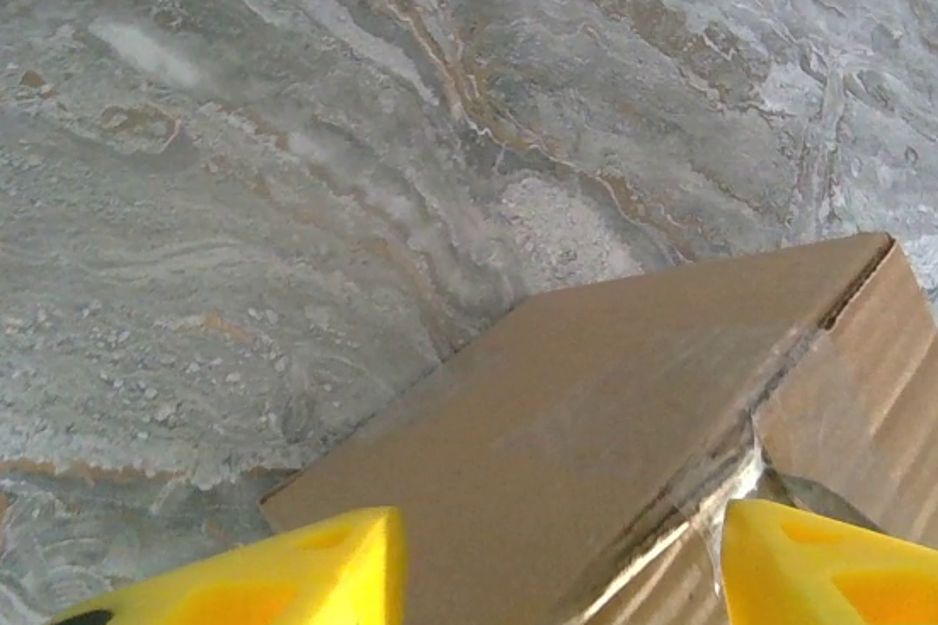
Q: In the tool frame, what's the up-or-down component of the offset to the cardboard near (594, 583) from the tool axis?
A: 0.8 centimeters down
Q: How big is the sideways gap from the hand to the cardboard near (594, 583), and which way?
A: 0.5 centimeters right
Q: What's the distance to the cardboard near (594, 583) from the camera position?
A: around 9.5 centimeters
